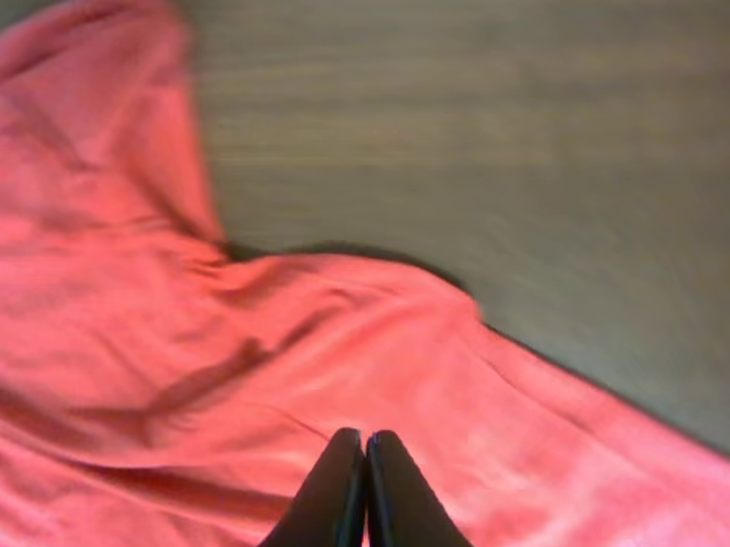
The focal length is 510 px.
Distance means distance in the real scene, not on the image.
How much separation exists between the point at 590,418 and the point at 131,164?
33.6 centimetres

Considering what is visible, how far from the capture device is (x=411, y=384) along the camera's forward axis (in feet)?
1.050

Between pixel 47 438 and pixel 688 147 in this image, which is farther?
pixel 47 438

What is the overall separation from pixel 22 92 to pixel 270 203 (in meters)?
0.190

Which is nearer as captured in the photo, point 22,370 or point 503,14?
point 503,14

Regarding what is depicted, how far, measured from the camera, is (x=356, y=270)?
32.0cm

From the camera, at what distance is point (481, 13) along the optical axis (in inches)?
12.40

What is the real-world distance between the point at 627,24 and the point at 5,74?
16.12 inches

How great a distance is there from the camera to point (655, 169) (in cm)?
30.6

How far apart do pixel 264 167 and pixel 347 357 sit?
0.134 m

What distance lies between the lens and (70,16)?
336 mm

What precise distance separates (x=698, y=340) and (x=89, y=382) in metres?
0.392

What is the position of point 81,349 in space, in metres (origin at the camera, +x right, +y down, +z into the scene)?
(-0.193, 0.052, 0.342)

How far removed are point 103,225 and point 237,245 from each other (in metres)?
0.094

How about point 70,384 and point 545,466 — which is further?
point 70,384

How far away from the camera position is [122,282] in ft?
1.111

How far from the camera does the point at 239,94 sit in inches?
12.99

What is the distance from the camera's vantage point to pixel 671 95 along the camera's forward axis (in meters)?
0.305

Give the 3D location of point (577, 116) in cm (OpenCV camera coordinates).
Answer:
(13.1, -9.7, 31.0)

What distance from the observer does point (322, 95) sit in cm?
32.5

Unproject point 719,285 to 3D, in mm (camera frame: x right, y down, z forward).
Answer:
(214, 7, 303)
